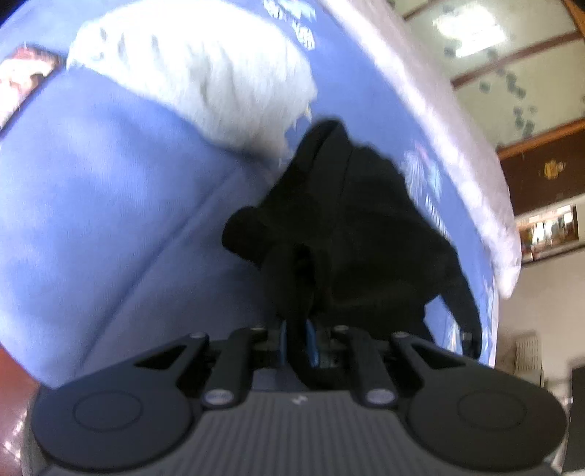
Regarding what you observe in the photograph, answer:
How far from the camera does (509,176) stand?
186.9cm

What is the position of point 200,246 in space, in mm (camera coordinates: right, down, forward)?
(-83, -8, 211)

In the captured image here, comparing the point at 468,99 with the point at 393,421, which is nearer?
the point at 393,421

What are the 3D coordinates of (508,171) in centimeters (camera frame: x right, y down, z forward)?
(189.0, -77.8, 183.6)

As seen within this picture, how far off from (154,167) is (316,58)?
0.41 meters

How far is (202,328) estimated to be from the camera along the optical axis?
196 millimetres

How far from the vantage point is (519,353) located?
53.04 inches

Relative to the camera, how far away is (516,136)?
1.54 metres

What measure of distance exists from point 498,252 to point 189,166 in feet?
3.78

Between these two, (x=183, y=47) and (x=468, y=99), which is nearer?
(x=183, y=47)

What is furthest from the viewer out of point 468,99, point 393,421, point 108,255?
point 468,99

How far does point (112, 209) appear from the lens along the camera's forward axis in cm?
16.2

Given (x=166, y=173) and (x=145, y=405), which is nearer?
(x=145, y=405)

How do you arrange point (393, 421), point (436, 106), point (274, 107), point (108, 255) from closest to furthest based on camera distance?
1. point (393, 421)
2. point (108, 255)
3. point (274, 107)
4. point (436, 106)

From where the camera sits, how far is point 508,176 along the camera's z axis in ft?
6.16

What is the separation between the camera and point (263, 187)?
0.877ft

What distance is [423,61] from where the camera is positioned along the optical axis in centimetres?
86.7

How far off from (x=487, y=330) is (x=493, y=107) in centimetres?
184.0

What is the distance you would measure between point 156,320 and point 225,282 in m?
0.07

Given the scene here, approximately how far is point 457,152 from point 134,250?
0.92m

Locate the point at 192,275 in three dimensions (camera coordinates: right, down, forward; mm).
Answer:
(-86, 15, 200)

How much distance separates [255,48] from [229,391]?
0.31 metres

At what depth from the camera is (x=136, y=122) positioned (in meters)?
0.18
